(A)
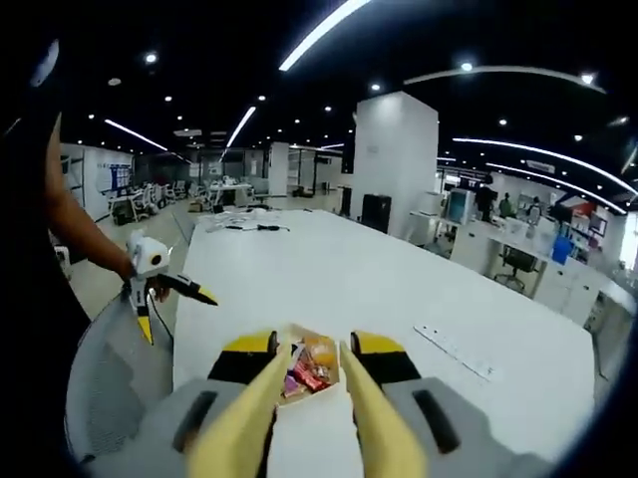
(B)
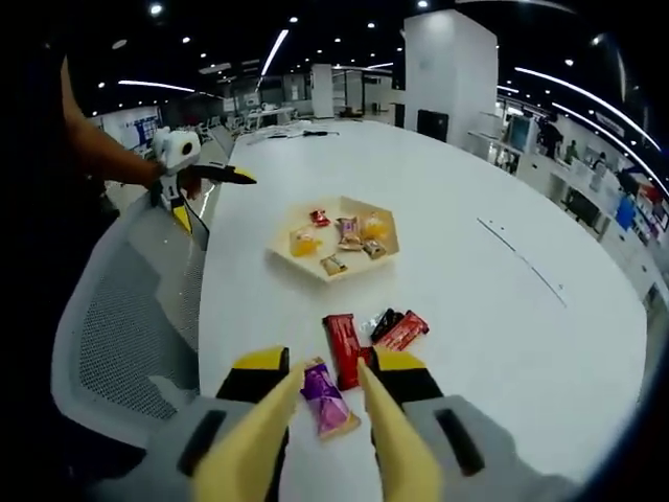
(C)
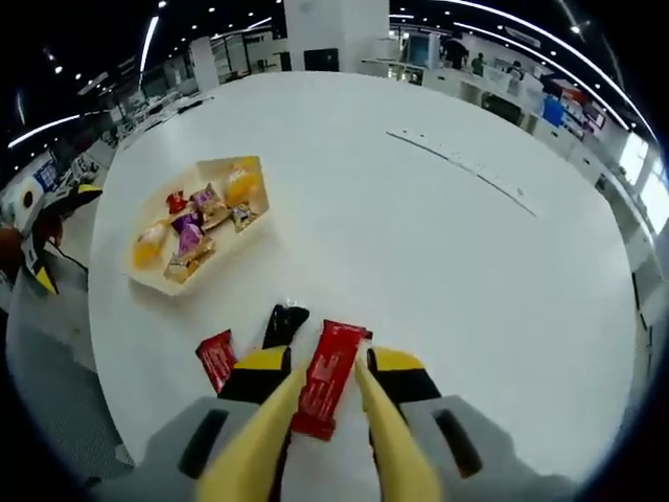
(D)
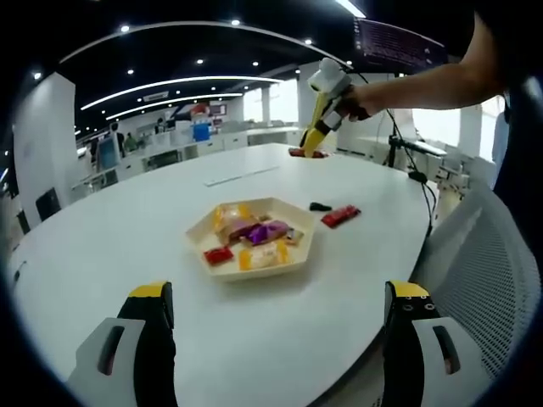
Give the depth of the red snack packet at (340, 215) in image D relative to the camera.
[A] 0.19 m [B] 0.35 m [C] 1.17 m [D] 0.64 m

B

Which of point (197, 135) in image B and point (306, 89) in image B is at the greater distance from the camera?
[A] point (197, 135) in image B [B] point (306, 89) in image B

B

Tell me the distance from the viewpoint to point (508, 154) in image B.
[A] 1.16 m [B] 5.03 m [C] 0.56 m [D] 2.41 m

D

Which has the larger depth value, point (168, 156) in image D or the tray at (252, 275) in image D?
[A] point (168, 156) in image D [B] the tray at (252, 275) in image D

A

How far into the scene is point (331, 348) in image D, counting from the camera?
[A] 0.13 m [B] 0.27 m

A

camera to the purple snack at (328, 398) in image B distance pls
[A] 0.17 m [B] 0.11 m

A

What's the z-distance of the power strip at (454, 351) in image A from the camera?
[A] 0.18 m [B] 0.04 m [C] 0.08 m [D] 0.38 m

D

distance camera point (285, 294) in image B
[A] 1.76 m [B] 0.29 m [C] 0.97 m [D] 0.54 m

B

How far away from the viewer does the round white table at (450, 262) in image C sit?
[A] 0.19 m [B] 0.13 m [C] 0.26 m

A

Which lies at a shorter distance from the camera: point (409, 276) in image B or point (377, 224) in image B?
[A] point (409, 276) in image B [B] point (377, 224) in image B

A

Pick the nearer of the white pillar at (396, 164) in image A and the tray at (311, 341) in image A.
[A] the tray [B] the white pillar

A

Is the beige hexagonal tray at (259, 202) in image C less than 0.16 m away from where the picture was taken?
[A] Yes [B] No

B

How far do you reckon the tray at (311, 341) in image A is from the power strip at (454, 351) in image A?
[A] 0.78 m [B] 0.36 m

B

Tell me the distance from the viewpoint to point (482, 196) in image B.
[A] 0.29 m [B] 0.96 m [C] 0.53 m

C

